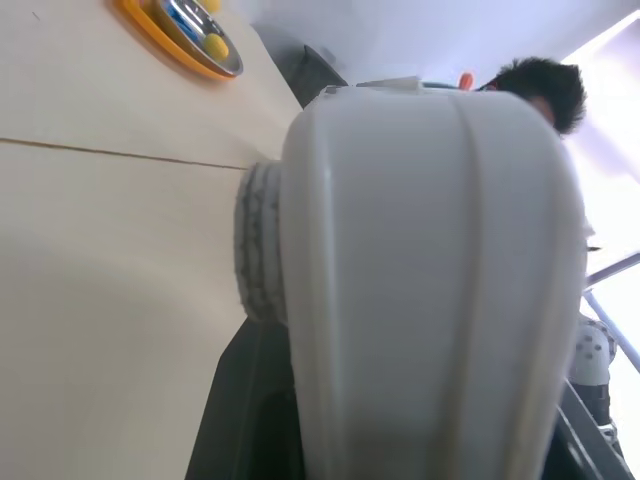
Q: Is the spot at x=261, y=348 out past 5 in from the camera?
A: no
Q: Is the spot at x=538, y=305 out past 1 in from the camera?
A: yes
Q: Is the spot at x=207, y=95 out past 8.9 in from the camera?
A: yes
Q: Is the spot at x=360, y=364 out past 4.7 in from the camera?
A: no
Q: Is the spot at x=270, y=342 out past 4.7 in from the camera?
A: no
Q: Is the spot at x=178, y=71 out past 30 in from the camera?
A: no
